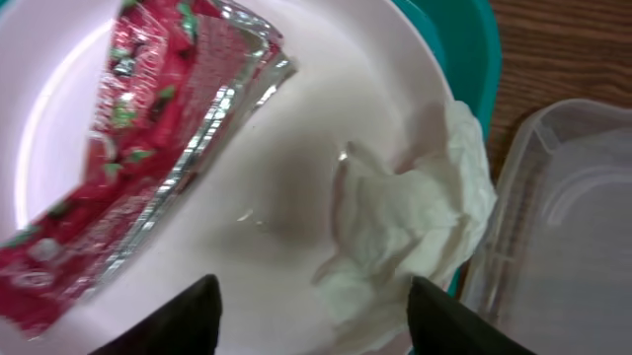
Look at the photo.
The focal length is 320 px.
the plate near <276, 187> horizontal offset from tool tip: Left: 1.5 centimeters
the wrapper near <128, 148> horizontal offset from tool tip: Left: 6.5 centimeters
fingers to the plate near <276, 187> forward along the gripper's axis: 4.6 centimeters
EE-frame vertical error the wrapper near <128, 148>: Up: 3.3 centimeters
